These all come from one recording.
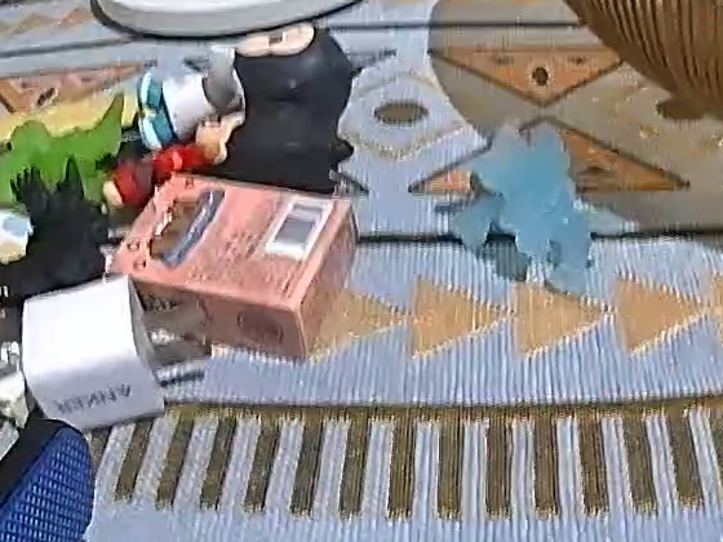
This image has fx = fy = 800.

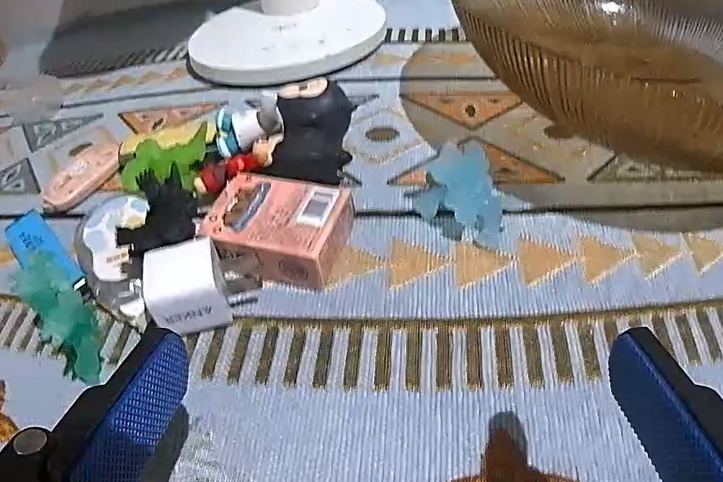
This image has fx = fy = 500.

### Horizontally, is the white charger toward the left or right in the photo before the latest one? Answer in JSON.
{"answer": "left"}

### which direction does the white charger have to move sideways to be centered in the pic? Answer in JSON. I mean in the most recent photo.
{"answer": "right"}

